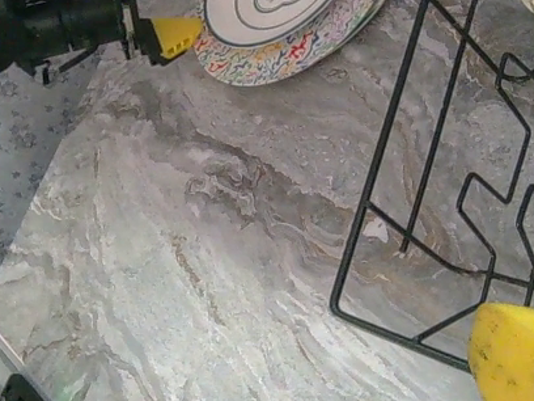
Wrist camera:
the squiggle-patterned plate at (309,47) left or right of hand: right
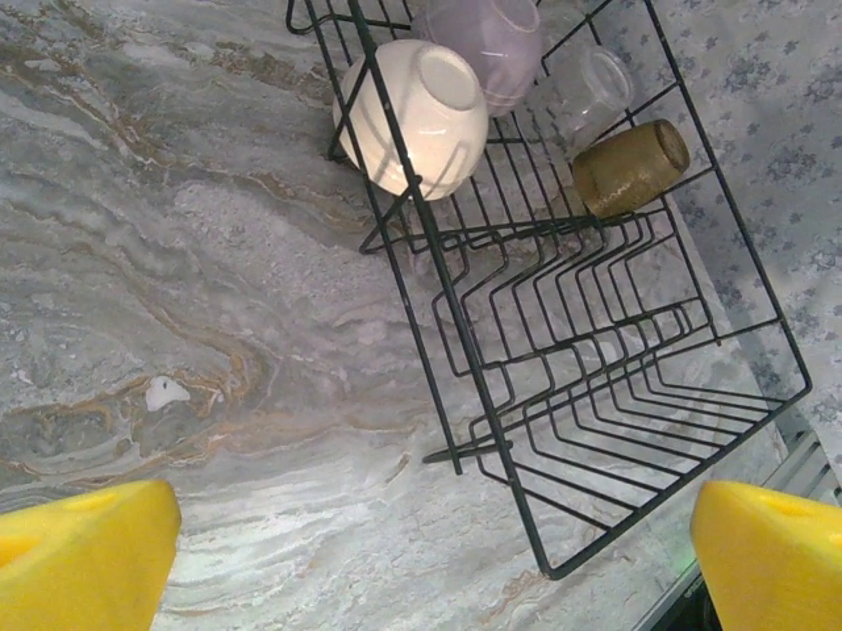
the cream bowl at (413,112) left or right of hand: left
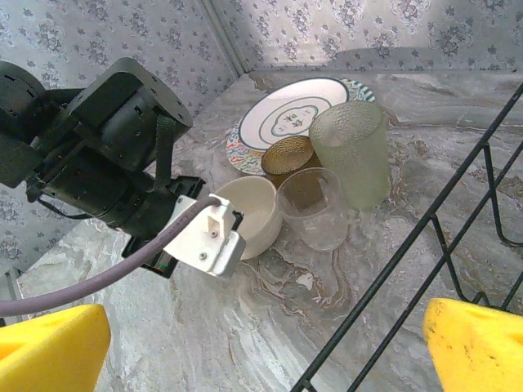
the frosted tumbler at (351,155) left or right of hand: right
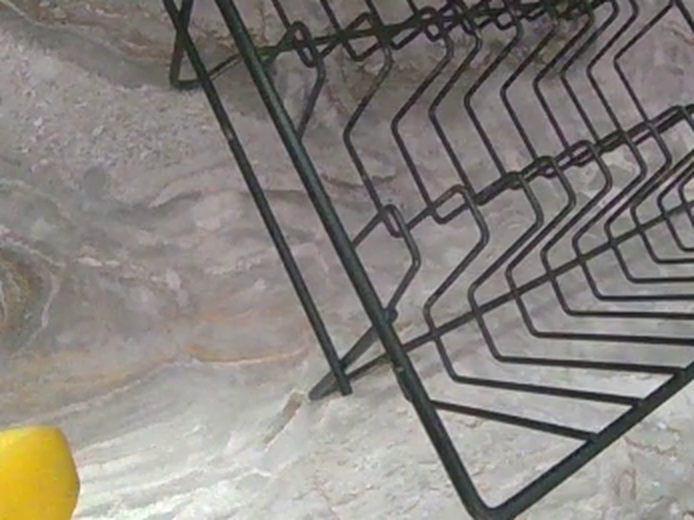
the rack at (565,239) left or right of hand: right
